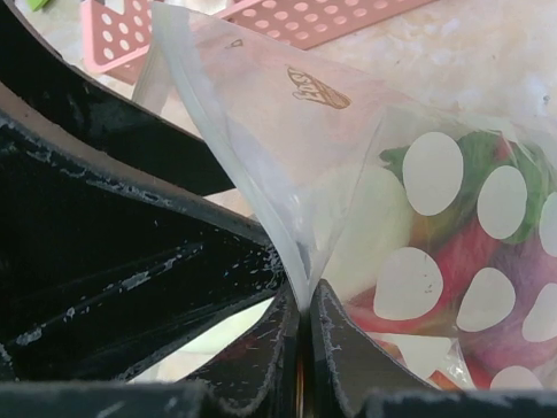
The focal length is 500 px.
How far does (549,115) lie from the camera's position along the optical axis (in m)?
0.289

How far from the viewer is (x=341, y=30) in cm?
35.6

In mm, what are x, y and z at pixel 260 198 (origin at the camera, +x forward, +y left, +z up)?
(133, 5, 3)

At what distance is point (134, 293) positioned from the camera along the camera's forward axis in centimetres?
12.5

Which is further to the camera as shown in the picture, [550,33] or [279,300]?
[550,33]

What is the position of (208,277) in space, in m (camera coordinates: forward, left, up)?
(0.132, 0.018, -0.018)

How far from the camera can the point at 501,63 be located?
1.012 ft

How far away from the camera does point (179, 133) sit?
20.2 cm

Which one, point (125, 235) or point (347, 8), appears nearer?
point (125, 235)

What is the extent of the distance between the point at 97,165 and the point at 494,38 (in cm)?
29.0

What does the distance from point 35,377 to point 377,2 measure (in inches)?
11.83

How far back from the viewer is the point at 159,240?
0.123m

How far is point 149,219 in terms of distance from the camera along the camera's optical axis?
120 millimetres

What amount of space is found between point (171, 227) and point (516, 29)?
283 mm

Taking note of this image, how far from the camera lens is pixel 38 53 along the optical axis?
175 millimetres

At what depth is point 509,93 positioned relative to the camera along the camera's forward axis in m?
0.303

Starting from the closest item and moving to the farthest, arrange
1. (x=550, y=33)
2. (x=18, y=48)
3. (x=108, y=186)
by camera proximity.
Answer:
(x=108, y=186)
(x=18, y=48)
(x=550, y=33)

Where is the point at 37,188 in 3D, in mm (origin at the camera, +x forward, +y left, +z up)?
(107, 50, 4)

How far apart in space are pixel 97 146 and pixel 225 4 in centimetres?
25.8

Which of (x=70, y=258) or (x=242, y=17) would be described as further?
(x=242, y=17)

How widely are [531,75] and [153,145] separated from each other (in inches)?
9.30

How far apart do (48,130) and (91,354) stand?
55mm

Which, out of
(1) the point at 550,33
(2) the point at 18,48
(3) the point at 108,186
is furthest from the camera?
(1) the point at 550,33
